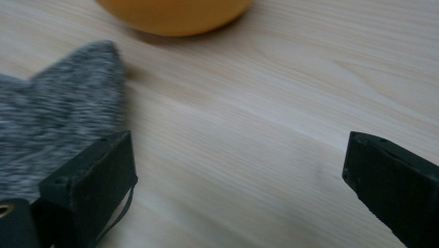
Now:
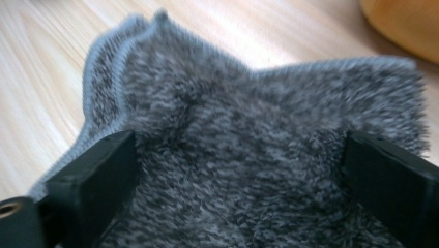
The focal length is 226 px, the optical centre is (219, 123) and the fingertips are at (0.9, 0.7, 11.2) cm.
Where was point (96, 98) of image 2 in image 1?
out of view
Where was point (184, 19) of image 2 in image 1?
out of view
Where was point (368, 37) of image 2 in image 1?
[137, 33]
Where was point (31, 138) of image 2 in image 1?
out of view
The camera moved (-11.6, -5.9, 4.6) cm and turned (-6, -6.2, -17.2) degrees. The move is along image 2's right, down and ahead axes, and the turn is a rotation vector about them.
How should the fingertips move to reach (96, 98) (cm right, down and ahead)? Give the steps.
Match in image 1: out of view, so can't triangulate
Depth by eye: about 10.3 cm
Right of the camera = (x - centre x) * depth / focal length = (96 - 219) * 10.3 / 226 = -5.6 cm
Down from the camera = (y - centre y) * depth / focal length = (98 - 123) * 10.3 / 226 = -1.1 cm
Offset = (right, down, depth) - fingertips = (-5.6, -1.1, 10.3) - (0.9, 0.7, 11.2) = (-6.5, -1.8, -0.9) cm
Between the fingers? no
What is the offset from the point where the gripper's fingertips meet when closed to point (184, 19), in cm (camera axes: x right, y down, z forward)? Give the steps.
Match in image 1: out of view, so can't triangulate
Depth by eye: about 15.7 cm
Right of the camera = (x - centre x) * depth / focal length = (184 - 219) * 15.7 / 226 = -2.4 cm
Down from the camera = (y - centre y) * depth / focal length = (19 - 123) * 15.7 / 226 = -7.2 cm
Offset = (right, down, depth) - fingertips = (-2.4, -7.2, 15.7) - (0.9, 0.7, 11.2) = (-3.3, -7.9, 4.5) cm
Between the fingers? no
